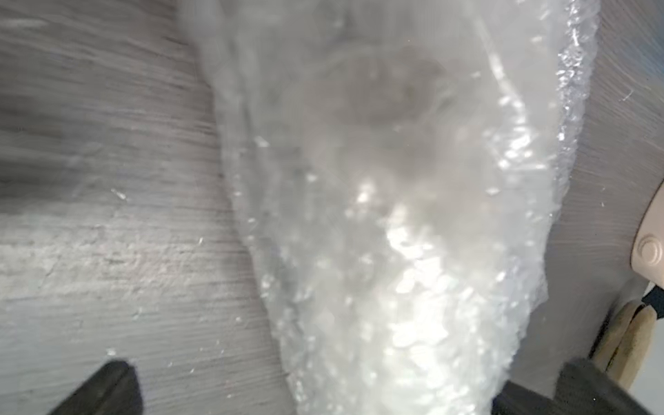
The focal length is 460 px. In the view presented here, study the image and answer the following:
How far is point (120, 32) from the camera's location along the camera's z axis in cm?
10.2

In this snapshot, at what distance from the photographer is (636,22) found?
0.273 m

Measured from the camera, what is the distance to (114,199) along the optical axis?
12.1 centimetres

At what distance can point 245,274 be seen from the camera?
16.3 cm

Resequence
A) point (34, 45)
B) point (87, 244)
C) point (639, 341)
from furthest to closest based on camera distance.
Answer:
point (639, 341), point (87, 244), point (34, 45)

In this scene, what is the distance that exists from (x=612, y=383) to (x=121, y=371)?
9.5 centimetres

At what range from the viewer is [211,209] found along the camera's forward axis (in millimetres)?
142

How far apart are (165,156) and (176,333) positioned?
5.9cm

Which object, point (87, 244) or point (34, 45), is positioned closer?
point (34, 45)

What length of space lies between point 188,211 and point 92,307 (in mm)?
34

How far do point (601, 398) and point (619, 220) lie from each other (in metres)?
0.386

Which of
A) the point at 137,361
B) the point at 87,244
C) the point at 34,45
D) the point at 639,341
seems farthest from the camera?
the point at 639,341

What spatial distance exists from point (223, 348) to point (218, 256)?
0.121 feet

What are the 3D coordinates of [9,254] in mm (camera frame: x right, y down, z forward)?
(-76, 10, 112)

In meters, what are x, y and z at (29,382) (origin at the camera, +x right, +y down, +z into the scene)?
(-0.080, 0.042, 0.131)

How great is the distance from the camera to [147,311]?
0.472ft

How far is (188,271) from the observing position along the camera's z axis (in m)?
0.147

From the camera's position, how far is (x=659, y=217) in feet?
1.475

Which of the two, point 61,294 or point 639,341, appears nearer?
point 61,294

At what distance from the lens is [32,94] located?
9.8 cm

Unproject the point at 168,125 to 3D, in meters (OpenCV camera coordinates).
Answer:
(-0.043, -0.021, 0.121)

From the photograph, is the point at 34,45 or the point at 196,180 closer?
the point at 34,45
